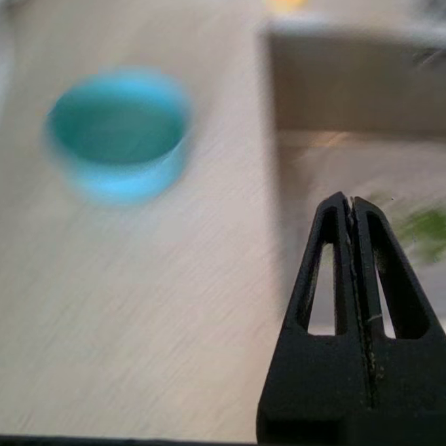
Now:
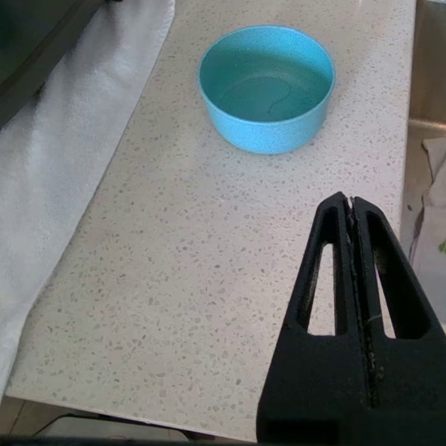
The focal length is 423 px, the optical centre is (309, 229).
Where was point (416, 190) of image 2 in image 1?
[295, 204]
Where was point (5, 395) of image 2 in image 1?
out of view
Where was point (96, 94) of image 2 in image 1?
out of view
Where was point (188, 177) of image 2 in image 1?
[57, 234]
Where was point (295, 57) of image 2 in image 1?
[150, 97]
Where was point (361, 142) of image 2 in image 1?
[230, 169]
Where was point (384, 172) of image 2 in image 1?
[257, 194]
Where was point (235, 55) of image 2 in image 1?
[86, 103]
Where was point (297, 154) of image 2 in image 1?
[170, 191]
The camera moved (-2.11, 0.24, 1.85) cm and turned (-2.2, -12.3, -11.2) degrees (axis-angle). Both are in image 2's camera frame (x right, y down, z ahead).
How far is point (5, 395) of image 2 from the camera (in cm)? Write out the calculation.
In image 1: out of view, so can't triangulate
Depth by eye ≈ 28.0 cm
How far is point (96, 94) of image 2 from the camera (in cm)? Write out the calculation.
In image 1: out of view, so can't triangulate
Depth by eye ≈ 38.5 cm
